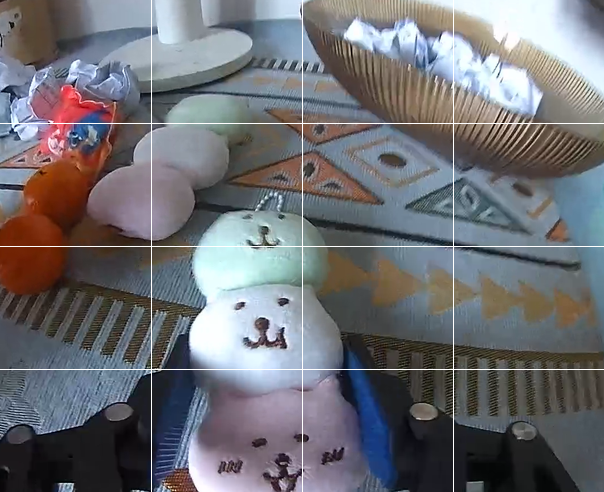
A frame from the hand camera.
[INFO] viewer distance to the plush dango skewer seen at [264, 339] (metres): 0.099
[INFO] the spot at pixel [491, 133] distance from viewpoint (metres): 0.147
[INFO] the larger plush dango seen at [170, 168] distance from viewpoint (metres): 0.157
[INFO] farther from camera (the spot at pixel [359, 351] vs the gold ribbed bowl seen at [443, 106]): gold ribbed bowl seen at [443, 106]
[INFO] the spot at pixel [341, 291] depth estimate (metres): 0.150
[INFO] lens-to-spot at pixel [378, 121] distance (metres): 0.247
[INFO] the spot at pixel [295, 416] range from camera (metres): 0.090
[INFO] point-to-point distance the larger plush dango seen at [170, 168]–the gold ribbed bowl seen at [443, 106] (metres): 0.134
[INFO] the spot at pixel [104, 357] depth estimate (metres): 0.120
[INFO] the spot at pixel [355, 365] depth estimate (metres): 0.101
